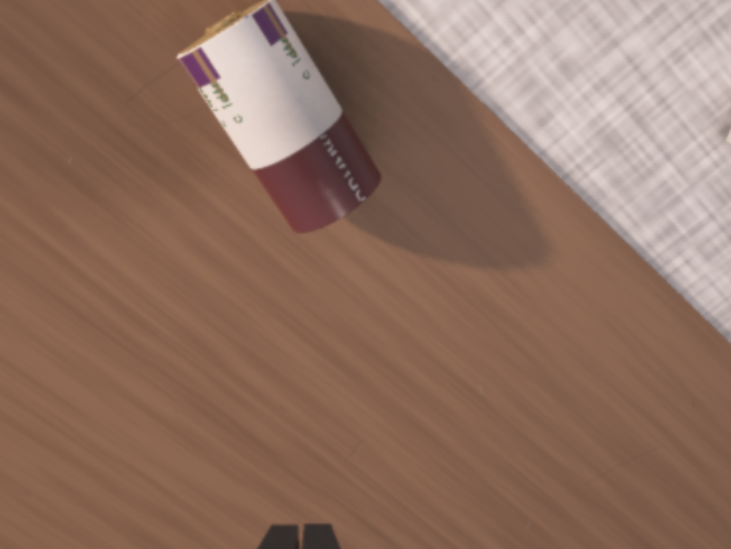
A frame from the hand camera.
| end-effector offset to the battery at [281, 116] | Left: 8mm, up: 52mm and forward: 71mm. |
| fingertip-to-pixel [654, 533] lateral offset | Right: 103mm. |
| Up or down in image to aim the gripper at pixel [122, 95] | Up. |
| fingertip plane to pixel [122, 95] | 96mm. |
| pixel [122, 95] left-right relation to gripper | Left. |
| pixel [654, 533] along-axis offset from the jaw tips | 102mm. |
